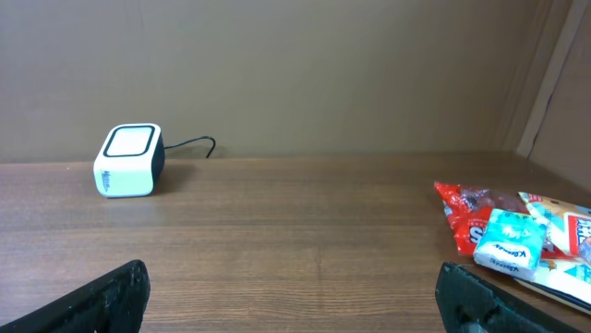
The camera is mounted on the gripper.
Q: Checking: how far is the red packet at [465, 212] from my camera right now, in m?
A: 0.41 m
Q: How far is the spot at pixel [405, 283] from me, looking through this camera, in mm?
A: 329 mm
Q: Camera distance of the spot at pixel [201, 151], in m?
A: 0.64 m
